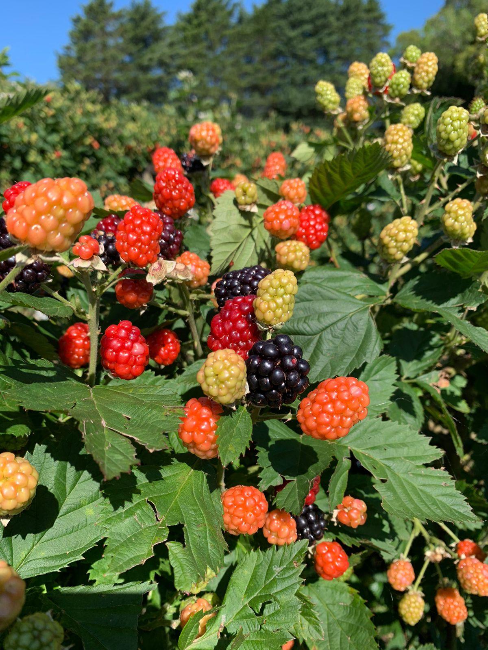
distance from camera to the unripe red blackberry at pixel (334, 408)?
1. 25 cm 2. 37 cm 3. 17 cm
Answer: 3
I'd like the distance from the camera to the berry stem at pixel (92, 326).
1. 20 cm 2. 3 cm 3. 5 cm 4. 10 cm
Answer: 1
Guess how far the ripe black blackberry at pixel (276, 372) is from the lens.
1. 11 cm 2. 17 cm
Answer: 2
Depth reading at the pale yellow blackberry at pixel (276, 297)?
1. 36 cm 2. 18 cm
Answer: 2
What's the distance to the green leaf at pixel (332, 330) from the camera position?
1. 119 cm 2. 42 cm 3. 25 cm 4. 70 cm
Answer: 3
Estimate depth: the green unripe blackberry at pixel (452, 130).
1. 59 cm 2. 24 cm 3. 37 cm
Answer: 2
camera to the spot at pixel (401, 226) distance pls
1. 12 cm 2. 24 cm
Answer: 2
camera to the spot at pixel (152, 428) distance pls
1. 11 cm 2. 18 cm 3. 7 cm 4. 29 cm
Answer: 2
